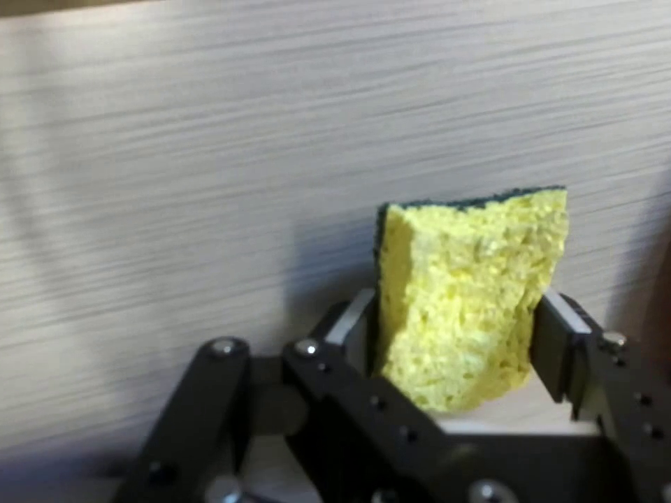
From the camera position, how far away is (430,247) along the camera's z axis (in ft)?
0.423

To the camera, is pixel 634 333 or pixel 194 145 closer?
pixel 194 145

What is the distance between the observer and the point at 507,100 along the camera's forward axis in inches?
5.93

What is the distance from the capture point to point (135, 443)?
0.160m

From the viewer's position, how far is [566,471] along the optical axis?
0.285 feet

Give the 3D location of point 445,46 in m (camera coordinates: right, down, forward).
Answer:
(0.031, -0.057, 0.141)

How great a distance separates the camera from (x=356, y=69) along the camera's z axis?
5.44 inches

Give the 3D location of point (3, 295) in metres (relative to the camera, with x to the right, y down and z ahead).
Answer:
(-0.088, 0.012, 0.138)

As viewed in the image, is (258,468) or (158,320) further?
(158,320)

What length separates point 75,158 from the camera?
13.1 centimetres

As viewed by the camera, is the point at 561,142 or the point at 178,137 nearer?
the point at 178,137

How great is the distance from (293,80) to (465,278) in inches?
2.72

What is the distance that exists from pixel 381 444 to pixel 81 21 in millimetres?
115

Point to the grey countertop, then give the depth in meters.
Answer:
(182, 175), 0.138 meters

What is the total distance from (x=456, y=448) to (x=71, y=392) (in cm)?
11.8

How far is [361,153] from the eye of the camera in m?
0.146

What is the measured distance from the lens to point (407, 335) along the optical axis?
136mm

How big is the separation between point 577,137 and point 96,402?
16.8 centimetres
